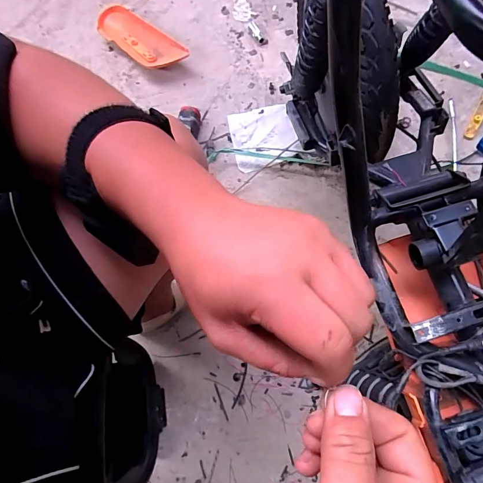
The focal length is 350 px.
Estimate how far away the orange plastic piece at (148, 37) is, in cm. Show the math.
Edges: (100, 12), (177, 62)
Actual size ≈ 24.3 cm
Size in pixels = √((177 - 100)² + (62 - 12)²) = 92 px
Distance = focal length × actual size / size in pixels = 350 × 24.3 / 92 = 92.4 cm
